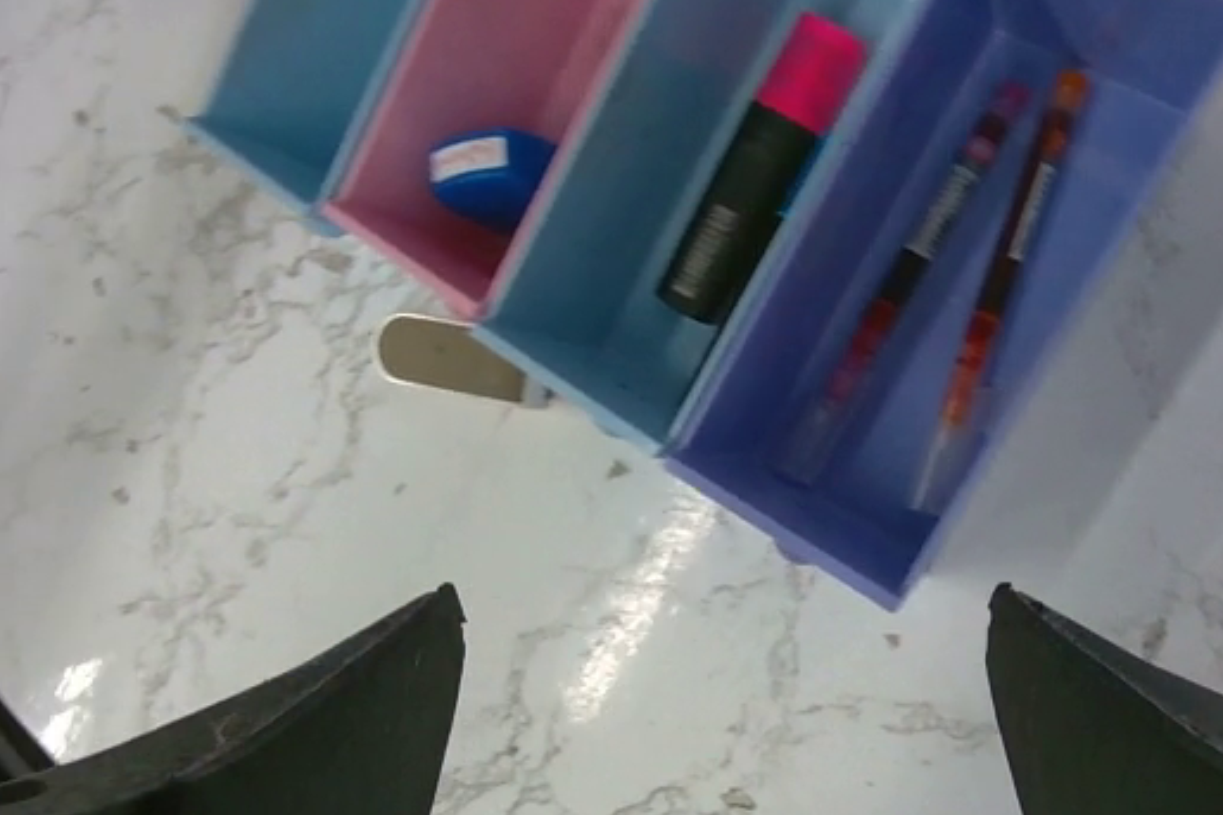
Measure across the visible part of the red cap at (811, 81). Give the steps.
Actual size ≈ 3.3 cm
Opposite edges: (791, 118), (841, 26)
Apparent size = √((841 - 791)² + (118 - 26)²) = 105 px
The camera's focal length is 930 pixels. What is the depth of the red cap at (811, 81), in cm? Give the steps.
Distance = focal length · actual size / apparent size = 930 · 3.3 / 105 = 29.2 cm
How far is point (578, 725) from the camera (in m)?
0.356
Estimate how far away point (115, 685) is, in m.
0.449
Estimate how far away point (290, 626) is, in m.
0.408
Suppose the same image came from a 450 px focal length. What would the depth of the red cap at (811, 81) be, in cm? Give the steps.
Distance = focal length · actual size / apparent size = 450 · 3.3 / 105 = 14.1 cm
